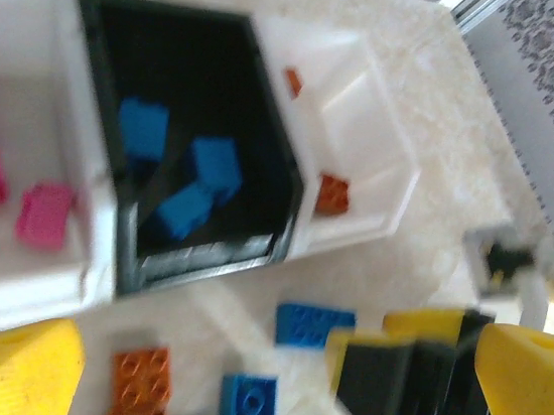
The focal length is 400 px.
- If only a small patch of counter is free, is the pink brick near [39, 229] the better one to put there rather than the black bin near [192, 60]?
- yes
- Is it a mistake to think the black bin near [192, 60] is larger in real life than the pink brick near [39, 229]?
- no
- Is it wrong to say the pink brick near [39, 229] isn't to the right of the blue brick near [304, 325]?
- no
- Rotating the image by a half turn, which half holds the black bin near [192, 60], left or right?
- right
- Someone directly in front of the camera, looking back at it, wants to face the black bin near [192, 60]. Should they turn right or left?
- right
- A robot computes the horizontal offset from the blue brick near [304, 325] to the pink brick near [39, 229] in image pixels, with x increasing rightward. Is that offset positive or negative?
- negative
